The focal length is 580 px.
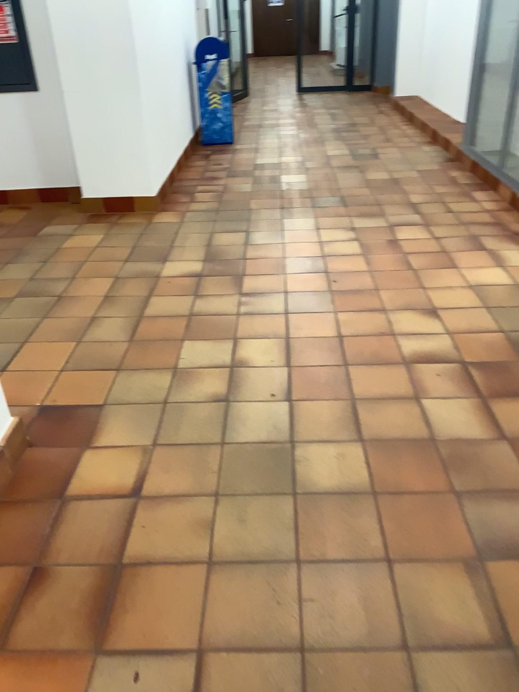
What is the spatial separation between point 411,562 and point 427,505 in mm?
225

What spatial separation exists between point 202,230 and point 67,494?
99.3 inches

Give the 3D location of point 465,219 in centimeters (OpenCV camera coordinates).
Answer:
(146, -85, 408)

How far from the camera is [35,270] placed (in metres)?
3.52

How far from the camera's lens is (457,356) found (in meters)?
2.47

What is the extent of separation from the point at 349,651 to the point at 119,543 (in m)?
0.71

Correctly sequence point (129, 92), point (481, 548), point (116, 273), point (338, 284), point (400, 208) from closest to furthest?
point (481, 548), point (338, 284), point (116, 273), point (129, 92), point (400, 208)

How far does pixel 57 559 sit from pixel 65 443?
1.69 ft

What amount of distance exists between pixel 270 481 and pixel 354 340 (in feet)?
3.19

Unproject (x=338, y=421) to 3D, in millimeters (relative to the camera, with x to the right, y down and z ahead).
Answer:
(294, 307, 2129)

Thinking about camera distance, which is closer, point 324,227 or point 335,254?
point 335,254

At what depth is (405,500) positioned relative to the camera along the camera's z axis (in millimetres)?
1774

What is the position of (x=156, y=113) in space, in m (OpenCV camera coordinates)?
(-0.75, -1.66, 4.26)

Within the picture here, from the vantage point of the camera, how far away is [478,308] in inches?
113

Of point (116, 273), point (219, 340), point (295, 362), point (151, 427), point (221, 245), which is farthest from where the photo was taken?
point (221, 245)

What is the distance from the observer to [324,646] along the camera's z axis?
1376 mm

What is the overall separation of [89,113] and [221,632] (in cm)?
378

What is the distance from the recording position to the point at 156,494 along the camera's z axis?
72.4 inches

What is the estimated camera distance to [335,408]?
220 cm

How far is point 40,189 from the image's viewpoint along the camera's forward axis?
478cm

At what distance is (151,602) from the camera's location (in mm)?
1501

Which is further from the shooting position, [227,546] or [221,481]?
[221,481]

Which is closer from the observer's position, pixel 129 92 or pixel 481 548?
pixel 481 548
